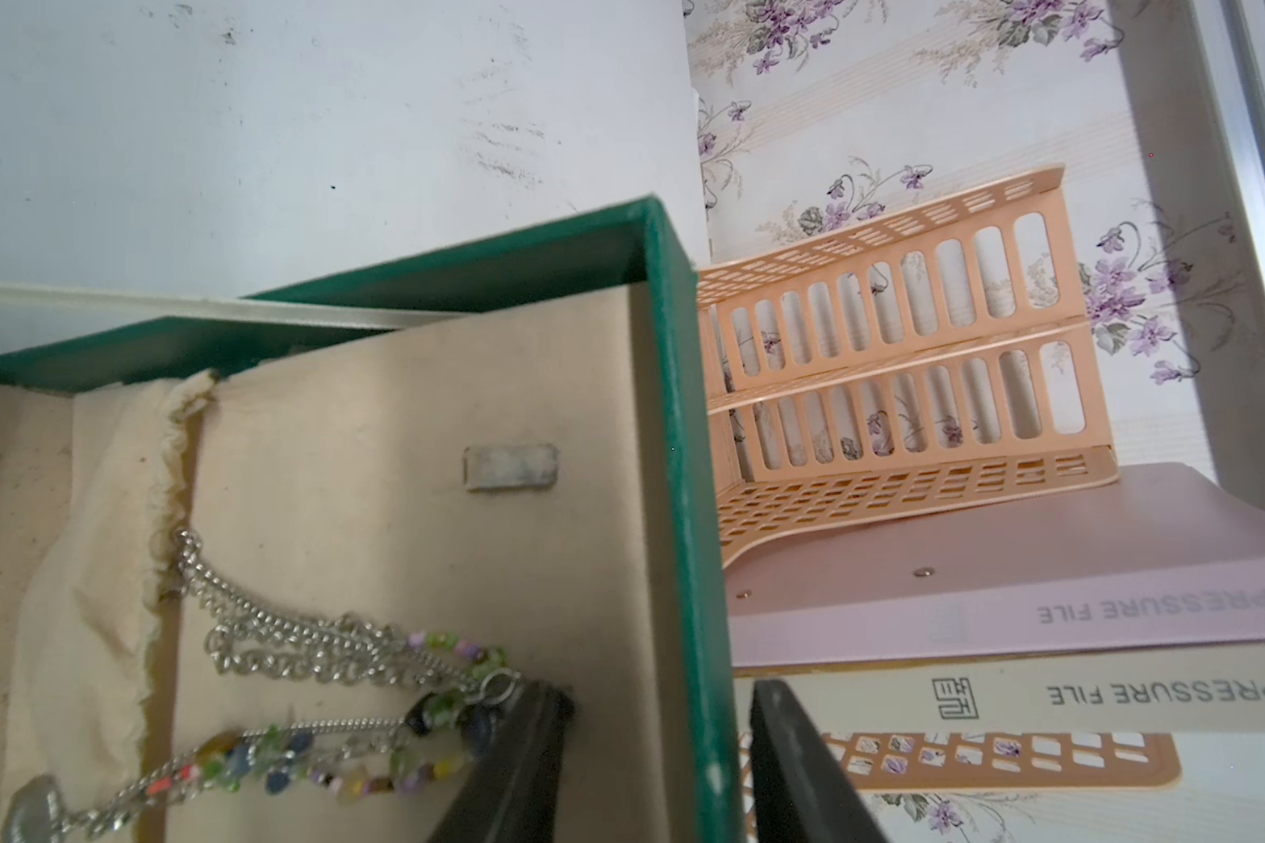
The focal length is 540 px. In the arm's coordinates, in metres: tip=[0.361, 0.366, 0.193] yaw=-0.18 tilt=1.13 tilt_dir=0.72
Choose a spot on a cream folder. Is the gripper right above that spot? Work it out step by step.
Cream folder: pixel (1124, 694)
Where the gripper would land: (650, 709)
Offset right in the image ≈ 0.152 m
Offset up in the image ≈ -0.009 m (measured parallel to the ground, though from here the point appears above the landing spot)
Image right, in the arm's axes = (cos(yaw), sin(yaw)) = (cos(-0.18), sin(-0.18)) = (0.984, -0.179)
Image up, in the arm's axes = (-sin(yaw), cos(yaw)) = (0.179, 0.984)
Move = offset right × image right + offset up × image up = 0.152 × (0.984, -0.179) + (-0.009) × (0.179, 0.984) = (0.148, -0.036) m
Goal = tip + move = (0.361, 0.366) + (0.148, -0.036) = (0.509, 0.330) m
Length of the move = √(0.148² + (-0.036)²) = 0.152 m
Lined up (within 0.02 m)? 0.152 ≥ 0.02, so no
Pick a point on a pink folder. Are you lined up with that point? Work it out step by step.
Pink folder: pixel (1041, 588)
Where the gripper would land: (650, 709)
Offset right in the image ≈ 0.148 m
Offset up in the image ≈ 0.021 m
Image right, in the arm's axes = (cos(yaw), sin(yaw)) = (cos(-0.18), sin(-0.18)) = (0.984, -0.179)
Image up, in the arm's axes = (-sin(yaw), cos(yaw)) = (0.179, 0.984)
Move = offset right × image right + offset up × image up = 0.148 × (0.984, -0.179) + 0.021 × (0.179, 0.984) = (0.149, -0.006) m
Goal = tip + move = (0.361, 0.366) + (0.149, -0.006) = (0.510, 0.360) m
Length of the move = √(0.149² + (-0.006)²) = 0.149 m
Lined up (within 0.02 m)? 0.149 ≥ 0.02, so no
